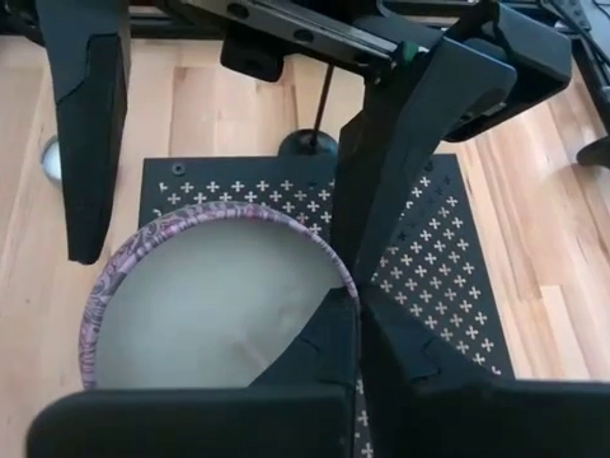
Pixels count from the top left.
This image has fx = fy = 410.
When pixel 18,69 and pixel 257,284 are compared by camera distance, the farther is pixel 18,69.
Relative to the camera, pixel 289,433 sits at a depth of 35 millimetres.
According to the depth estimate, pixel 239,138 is 444 millimetres from the camera.
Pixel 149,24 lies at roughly 481 millimetres from the camera.
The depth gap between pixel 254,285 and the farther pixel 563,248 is 313 millimetres.
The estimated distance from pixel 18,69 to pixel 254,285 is 493 millimetres.
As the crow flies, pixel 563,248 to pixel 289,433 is 477 millimetres.
